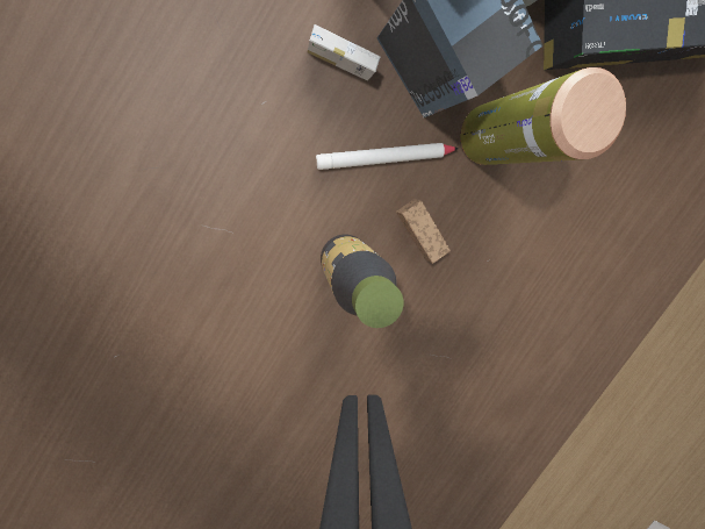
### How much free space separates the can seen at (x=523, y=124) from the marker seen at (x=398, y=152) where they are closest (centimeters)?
about 0.5 cm

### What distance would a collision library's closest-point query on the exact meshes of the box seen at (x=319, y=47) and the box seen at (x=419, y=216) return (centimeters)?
about 10.9 cm

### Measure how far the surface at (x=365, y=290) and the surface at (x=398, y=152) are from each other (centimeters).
about 16.2 cm

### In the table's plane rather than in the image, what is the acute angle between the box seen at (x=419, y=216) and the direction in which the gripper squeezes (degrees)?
about 58°

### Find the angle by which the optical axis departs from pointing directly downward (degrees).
about 16°

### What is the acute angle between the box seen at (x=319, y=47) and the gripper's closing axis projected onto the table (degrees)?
about 22°

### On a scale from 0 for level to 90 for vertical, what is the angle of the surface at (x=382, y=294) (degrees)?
about 0°

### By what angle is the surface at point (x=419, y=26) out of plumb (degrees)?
about 0°

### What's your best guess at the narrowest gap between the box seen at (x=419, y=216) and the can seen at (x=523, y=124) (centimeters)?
about 6.3 cm

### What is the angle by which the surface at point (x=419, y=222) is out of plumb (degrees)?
about 90°

